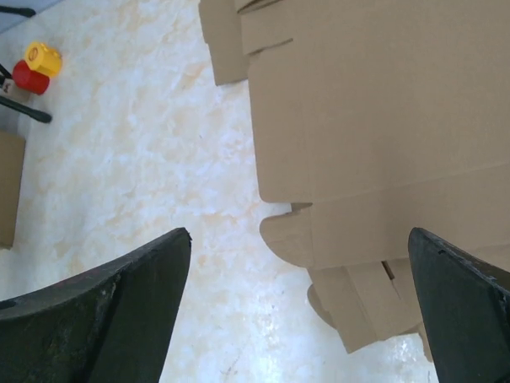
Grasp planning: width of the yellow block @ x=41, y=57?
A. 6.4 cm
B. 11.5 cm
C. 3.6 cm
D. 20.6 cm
A
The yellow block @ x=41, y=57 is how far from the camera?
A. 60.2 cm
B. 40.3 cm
A
